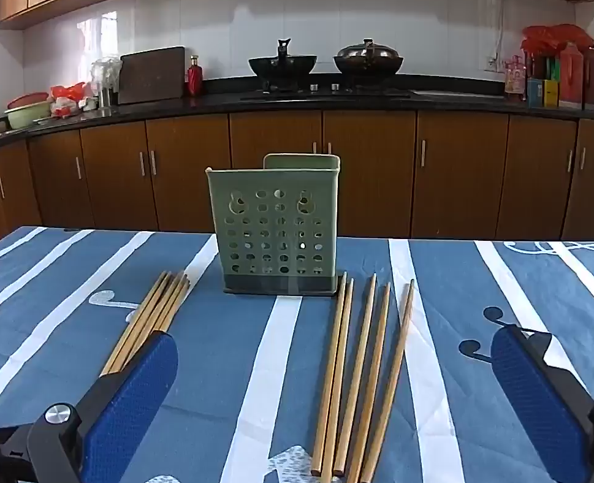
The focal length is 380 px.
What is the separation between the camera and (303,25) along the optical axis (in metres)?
1.763

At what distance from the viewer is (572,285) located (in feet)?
1.272

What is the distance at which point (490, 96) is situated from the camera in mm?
1720

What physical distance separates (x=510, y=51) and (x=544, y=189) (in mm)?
875

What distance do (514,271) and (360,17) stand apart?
1767 mm

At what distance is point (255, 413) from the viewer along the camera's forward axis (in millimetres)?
265

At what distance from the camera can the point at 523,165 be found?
1.417m

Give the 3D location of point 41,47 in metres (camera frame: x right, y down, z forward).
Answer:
(-1.774, -1.259, 1.879)

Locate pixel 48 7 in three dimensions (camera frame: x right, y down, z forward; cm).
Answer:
(-151.0, -131.9, 154.1)

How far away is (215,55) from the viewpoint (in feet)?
6.108

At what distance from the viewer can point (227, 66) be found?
1.881m

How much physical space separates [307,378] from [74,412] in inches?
9.82

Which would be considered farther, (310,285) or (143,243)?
(143,243)

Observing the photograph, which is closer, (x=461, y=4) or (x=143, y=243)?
(x=143, y=243)

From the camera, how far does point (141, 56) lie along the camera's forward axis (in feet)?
6.012

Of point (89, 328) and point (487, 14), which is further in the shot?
point (487, 14)

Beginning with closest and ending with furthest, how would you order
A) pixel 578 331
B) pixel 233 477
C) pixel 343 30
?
pixel 233 477
pixel 578 331
pixel 343 30

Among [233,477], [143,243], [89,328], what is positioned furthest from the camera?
[143,243]

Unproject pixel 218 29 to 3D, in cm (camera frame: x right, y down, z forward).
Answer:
(-45.4, -114.0, 180.4)

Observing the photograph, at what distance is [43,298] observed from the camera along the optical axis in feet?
1.331

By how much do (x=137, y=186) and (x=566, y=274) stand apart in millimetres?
1639

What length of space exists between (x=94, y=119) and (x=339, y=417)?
171.3 cm

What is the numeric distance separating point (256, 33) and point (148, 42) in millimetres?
650
